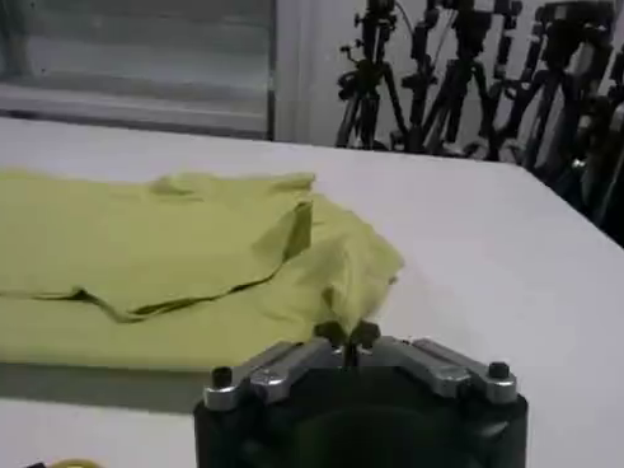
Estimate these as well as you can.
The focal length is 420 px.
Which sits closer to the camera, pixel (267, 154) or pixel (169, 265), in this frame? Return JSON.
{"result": "pixel (169, 265)"}

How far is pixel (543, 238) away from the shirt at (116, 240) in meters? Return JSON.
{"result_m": 0.41}

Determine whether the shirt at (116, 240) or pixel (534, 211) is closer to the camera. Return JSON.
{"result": "shirt at (116, 240)"}

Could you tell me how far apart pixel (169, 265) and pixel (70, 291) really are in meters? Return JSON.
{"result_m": 0.07}

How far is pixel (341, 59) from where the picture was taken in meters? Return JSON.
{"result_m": 1.52}

